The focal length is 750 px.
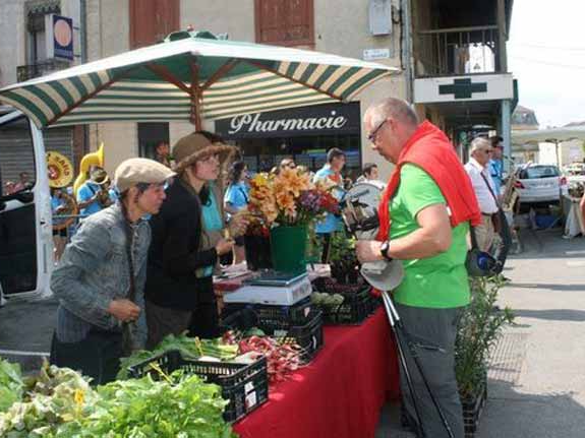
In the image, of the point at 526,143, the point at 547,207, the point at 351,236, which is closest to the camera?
the point at 351,236

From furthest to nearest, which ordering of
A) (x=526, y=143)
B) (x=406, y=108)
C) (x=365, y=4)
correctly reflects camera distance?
1. (x=526, y=143)
2. (x=365, y=4)
3. (x=406, y=108)

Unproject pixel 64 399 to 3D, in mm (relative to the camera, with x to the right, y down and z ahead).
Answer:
(-732, 582, 2395)

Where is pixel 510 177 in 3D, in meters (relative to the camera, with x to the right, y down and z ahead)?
(3.52, -0.67, 12.37)

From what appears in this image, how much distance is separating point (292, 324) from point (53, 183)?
36.5ft

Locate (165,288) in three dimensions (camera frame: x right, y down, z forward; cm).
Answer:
(-68, 37, 404)

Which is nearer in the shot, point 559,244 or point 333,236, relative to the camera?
point 333,236

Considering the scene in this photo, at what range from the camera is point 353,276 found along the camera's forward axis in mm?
4963

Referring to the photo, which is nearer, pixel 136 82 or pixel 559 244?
pixel 136 82

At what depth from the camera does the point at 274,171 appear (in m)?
4.93

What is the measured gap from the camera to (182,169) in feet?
13.9

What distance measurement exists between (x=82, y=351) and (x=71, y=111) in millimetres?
2704

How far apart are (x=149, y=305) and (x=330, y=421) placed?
1.21 metres

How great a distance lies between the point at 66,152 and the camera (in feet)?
64.5

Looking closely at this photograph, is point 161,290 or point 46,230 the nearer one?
point 161,290

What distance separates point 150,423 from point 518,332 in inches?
245

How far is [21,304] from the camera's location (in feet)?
34.2

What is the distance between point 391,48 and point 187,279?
568 inches

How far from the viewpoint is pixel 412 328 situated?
3596 millimetres

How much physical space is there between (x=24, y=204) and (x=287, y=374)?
591cm

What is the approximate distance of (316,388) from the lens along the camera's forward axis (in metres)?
3.36

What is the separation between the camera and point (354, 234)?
406 cm

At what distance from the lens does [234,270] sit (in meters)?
5.00
